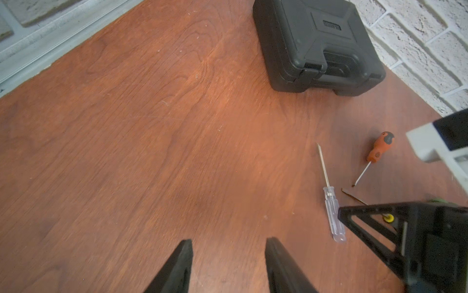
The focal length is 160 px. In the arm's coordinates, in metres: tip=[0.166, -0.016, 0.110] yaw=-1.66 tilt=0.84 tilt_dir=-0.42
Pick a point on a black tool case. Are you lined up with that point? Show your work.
Black tool case: at (316, 45)
Spot straight below the gripper: (199, 224)
Gap right in the picture ≈ 0.163 m
Gap up in the picture ≈ 0.247 m
Picture right, in the arm's axes = (cos(yaw), sin(yaw)) = (cos(-1.66), sin(-1.66)) = (-0.089, -0.996)
Picture up, in the arm's axes = (-sin(yaw), cos(yaw)) = (0.996, -0.089)
Move = gap right × picture right + gap up × picture up = 0.163 × (-0.089, -0.996) + 0.247 × (0.996, -0.089) = (0.232, -0.184) m
New position = tip + move = (0.166, -0.016) + (0.232, -0.184) = (0.398, -0.200) m
Length of the move = √(0.232² + (-0.184)²) = 0.296 m
Lined up (within 0.02 m)? 0.296 ≥ 0.02, so no
